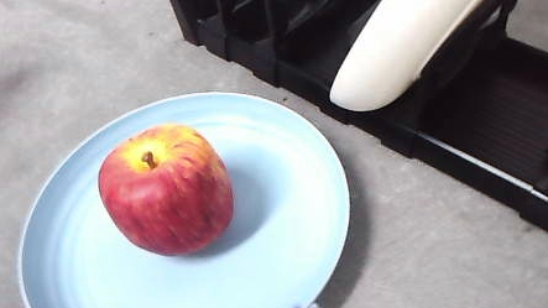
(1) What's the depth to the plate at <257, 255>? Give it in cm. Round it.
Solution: 33 centimetres
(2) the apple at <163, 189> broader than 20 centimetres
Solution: No
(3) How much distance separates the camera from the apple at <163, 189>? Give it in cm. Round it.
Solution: 29 centimetres
